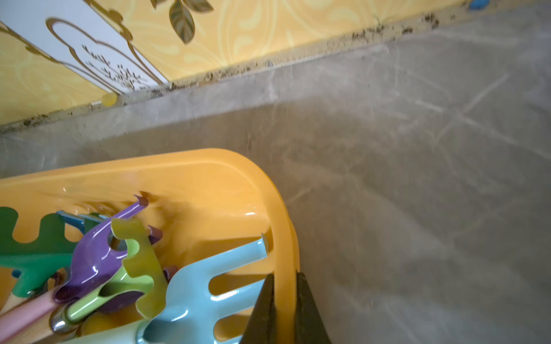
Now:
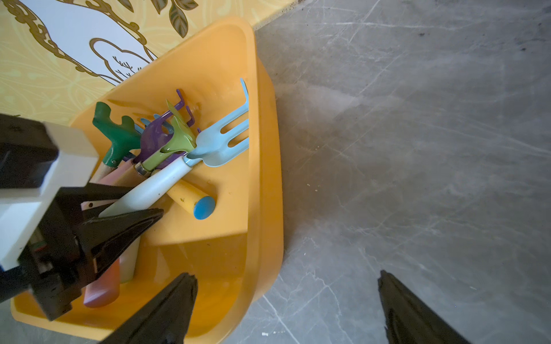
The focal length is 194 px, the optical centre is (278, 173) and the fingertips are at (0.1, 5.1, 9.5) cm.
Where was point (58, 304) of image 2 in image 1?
out of view
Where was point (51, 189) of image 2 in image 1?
out of view
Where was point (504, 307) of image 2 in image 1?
out of view
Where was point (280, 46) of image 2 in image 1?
[324, 105]
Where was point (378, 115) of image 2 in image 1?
[480, 292]
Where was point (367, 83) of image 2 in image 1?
[463, 225]
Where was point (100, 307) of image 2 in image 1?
out of view
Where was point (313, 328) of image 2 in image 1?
out of view
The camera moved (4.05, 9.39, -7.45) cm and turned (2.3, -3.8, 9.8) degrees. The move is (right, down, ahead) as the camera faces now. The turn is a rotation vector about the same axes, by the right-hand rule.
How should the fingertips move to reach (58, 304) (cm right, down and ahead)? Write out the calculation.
Same point in image 1: out of view, so can't triangulate
Depth by eye: about 15.7 cm
Right of the camera: about -17.9 cm
Down from the camera: about 10.0 cm
From the fingertips = (right, down, depth) - fingertips = (-17.9, 10.0, 15.7) - (0.1, 5.1, 9.5) = (-18.0, 4.9, 6.2) cm
Would the fingertips close on that exact spot? no
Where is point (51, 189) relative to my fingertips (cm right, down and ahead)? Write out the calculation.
Same point in image 1: out of view, so can't triangulate
Depth by eye: about 13.1 cm
Right of the camera: about -15.5 cm
Down from the camera: about 1.0 cm
From the fingertips = (right, down, depth) - fingertips = (-15.5, 1.0, 13.1) - (0.1, 5.1, 9.5) = (-15.6, -4.1, 3.6) cm
Would the fingertips close on that exact spot? no
